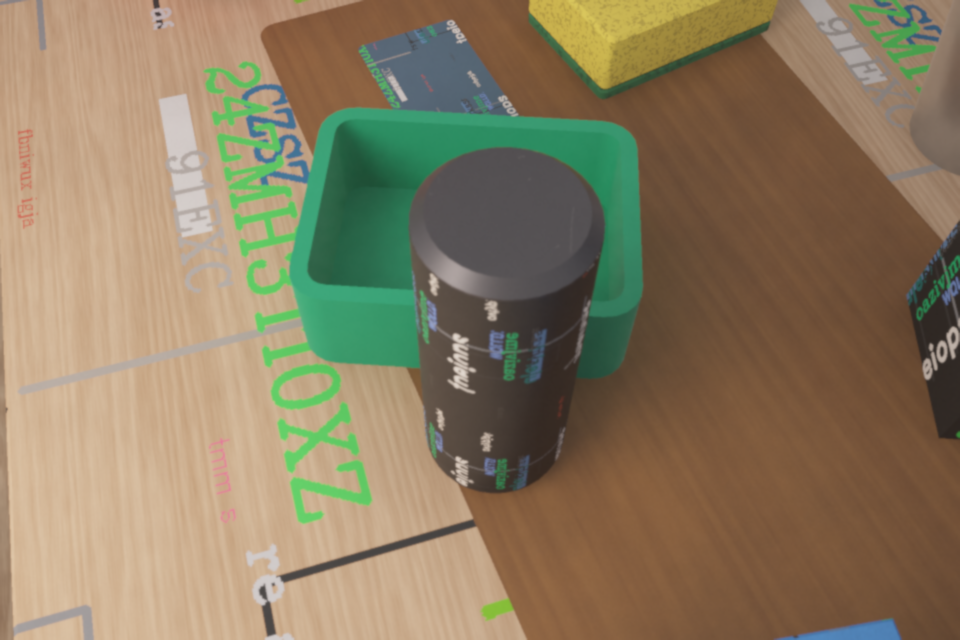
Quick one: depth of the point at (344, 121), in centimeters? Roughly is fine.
I'd say 39 centimetres.

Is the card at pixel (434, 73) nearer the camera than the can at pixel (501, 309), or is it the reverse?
The can is closer to the camera.

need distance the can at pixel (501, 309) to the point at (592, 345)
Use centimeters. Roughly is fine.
12 centimetres

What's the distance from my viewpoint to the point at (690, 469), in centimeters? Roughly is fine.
The camera is 35 centimetres from the point at (690, 469).

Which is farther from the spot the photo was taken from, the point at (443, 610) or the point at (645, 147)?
the point at (645, 147)

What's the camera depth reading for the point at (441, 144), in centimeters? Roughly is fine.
About 40 centimetres.

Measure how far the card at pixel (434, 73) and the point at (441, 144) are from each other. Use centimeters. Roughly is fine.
Close to 9 centimetres.

